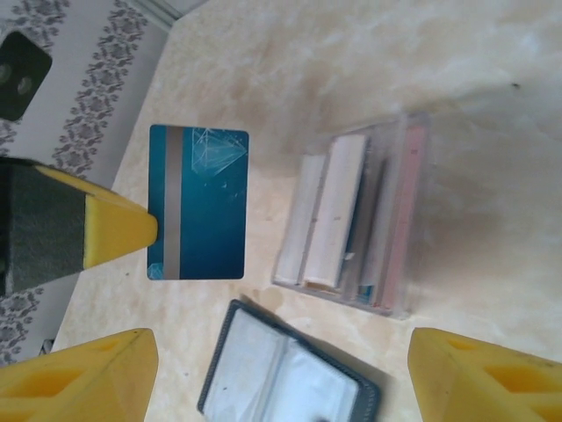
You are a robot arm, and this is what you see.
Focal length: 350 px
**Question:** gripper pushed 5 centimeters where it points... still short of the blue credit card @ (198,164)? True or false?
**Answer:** True

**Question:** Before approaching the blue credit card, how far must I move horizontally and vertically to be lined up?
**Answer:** 4.6 centimeters left, 1.4 centimeters up

